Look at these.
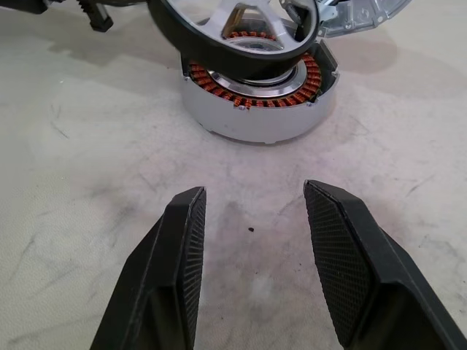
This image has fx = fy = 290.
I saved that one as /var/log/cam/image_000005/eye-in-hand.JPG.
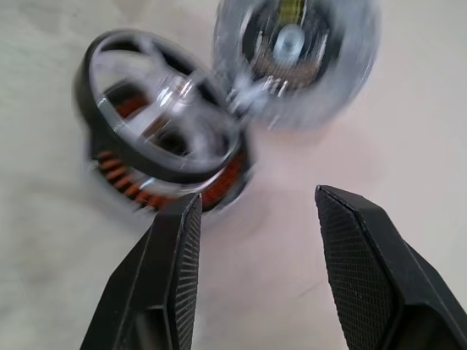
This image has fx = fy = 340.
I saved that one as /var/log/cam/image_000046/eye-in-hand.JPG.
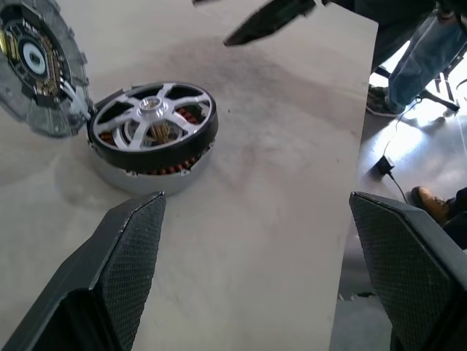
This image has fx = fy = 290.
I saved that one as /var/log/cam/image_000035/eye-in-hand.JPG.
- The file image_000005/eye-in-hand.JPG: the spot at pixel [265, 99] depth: 15.3 cm
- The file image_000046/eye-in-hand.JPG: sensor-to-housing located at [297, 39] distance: 17.8 cm
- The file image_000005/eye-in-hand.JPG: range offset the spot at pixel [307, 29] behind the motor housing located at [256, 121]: 2.2 cm
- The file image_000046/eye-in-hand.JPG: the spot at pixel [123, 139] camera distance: 13.7 cm
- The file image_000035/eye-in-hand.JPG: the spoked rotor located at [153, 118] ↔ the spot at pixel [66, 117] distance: 5.3 cm
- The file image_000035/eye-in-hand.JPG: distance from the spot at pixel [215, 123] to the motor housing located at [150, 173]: 5.7 cm
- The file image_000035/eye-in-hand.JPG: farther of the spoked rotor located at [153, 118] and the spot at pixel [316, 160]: the spot at pixel [316, 160]
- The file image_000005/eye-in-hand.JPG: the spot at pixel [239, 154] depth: 16.2 cm
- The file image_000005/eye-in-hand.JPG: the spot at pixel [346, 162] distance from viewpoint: 16.4 cm
